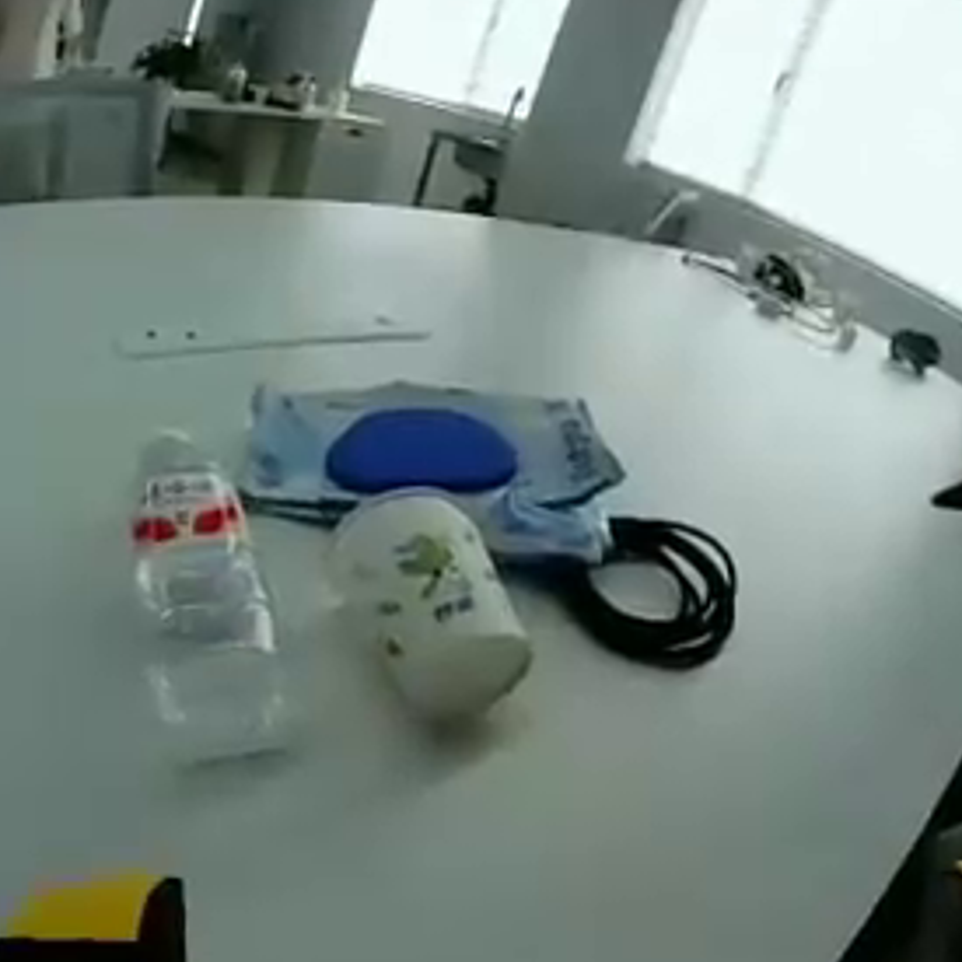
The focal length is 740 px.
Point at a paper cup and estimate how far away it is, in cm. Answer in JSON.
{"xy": [411, 564], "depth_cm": 28.8}
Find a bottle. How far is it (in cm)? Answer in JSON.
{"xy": [215, 673], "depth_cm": 23.9}
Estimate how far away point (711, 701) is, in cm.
36.5
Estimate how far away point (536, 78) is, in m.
2.960
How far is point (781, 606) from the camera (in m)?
0.463
